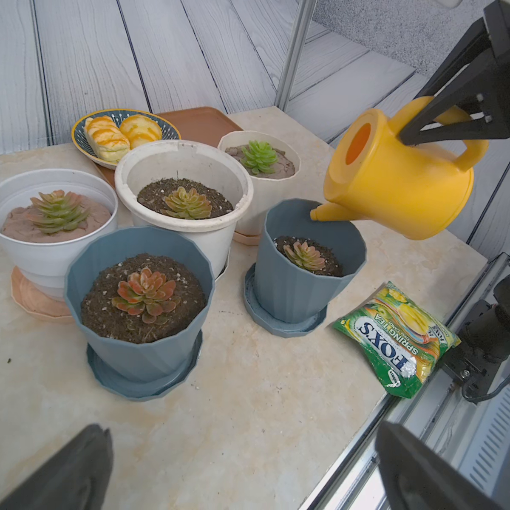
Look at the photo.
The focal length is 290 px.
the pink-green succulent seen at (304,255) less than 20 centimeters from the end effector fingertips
No
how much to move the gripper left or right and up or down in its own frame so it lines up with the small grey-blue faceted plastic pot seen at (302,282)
7.7 centimeters right, then 7.0 centimeters down
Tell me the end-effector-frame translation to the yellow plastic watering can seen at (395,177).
15.5 centimeters right, then 3.9 centimeters up, then 22.1 centimeters forward
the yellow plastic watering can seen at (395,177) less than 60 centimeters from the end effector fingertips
Yes
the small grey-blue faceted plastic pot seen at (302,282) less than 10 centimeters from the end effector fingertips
No
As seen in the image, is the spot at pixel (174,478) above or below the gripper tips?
Below
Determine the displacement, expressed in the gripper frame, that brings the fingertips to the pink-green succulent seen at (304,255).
9.2 centimeters right, then 6.7 centimeters down, then 28.5 centimeters forward
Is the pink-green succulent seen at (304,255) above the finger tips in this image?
Yes
